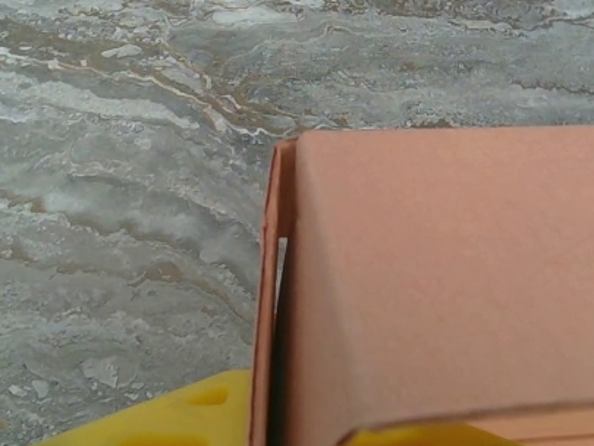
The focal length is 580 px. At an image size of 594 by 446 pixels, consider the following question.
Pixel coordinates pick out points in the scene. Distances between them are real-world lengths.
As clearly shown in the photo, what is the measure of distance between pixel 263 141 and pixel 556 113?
121 millimetres

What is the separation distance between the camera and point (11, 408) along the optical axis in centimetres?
14.5

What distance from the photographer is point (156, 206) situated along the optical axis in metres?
0.19

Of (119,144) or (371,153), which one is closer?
(371,153)

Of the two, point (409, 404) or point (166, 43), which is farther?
point (166, 43)

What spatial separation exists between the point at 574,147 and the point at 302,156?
0.03 m

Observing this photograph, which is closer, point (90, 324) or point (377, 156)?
point (377, 156)

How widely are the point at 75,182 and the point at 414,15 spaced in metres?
0.18

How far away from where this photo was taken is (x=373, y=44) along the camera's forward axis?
256 millimetres

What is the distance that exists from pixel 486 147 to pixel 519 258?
0.02 m

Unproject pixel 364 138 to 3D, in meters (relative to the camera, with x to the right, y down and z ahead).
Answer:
(0.008, -0.010, 0.067)

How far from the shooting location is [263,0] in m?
0.27

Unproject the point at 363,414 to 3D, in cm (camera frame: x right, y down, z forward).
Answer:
(0.5, 1.4, 4.4)

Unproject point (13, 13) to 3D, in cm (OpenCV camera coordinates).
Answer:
(-13.0, -9.6, 25.0)

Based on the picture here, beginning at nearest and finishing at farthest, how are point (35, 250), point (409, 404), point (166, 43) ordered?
1. point (409, 404)
2. point (35, 250)
3. point (166, 43)

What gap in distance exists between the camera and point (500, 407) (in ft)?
0.15

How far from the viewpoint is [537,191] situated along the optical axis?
0.204 feet

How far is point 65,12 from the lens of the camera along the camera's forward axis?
25.4 cm

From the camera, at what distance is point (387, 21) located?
26.8cm

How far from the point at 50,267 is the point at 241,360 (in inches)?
2.56

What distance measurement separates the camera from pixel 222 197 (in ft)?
0.64

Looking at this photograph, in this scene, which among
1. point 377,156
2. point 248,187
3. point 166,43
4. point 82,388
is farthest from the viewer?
point 166,43

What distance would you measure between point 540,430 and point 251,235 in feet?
0.33
